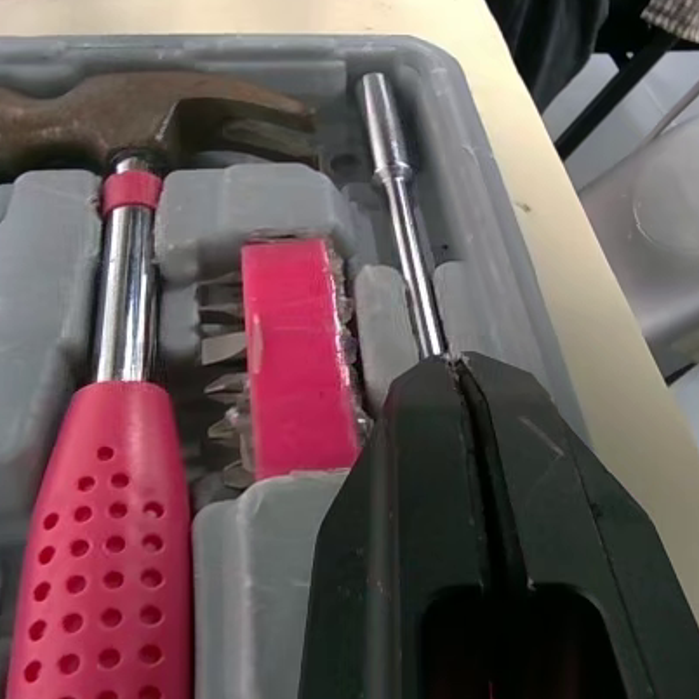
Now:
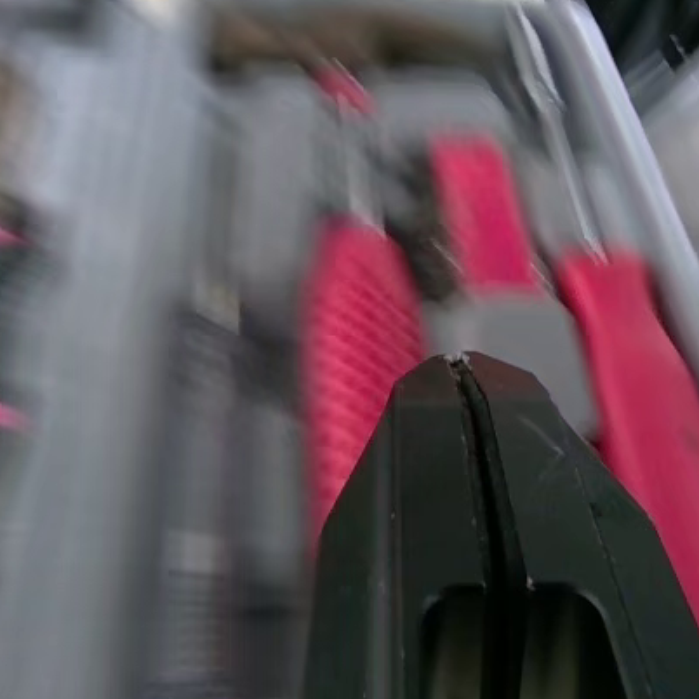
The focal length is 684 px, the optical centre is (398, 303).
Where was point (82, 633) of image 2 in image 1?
out of view
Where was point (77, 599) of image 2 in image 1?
out of view
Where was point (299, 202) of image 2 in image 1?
[45, 351]
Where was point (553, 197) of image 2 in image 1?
[395, 305]
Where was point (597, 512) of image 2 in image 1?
on the gripper
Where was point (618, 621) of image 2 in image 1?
on the gripper
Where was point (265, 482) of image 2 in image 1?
out of view
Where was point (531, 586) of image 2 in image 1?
on the gripper
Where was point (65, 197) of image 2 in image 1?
out of view
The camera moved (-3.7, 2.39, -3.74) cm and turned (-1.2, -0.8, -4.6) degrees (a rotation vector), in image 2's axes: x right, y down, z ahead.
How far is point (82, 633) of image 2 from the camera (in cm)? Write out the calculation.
Match in image 1: out of view, so can't triangulate
Depth ~ 9.6 cm
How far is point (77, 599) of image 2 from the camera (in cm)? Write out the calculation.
Match in image 1: out of view, so can't triangulate
Depth ~ 9.8 cm
